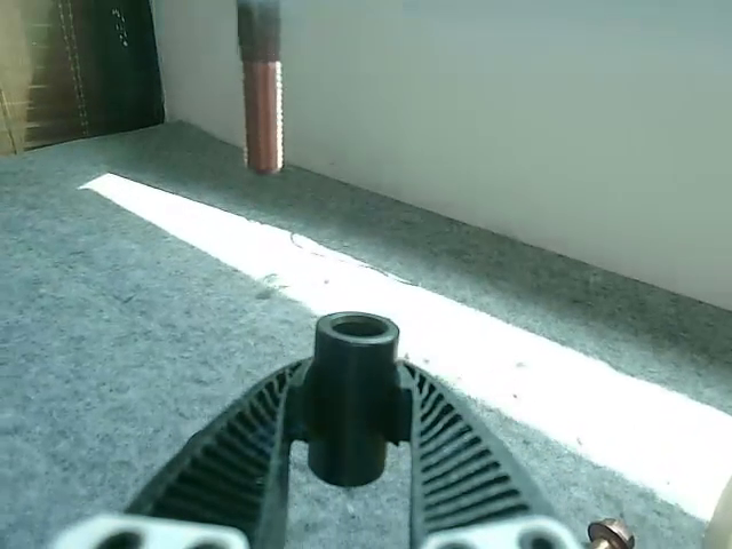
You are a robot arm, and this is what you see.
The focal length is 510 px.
Operator: Measure the width of the black sleeve near (x=352, y=395) from the image. Measure in cm.
Robot: Approximately 2.3 centimeters.
Operator: What length does the black sleeve near (x=352, y=395) have (cm)?
Robot: Approximately 3.8 centimeters.
Operator: What's the camera's distance to the black sleeve near (x=352, y=395) (cm)?
Robot: Approximately 10.9 centimeters.
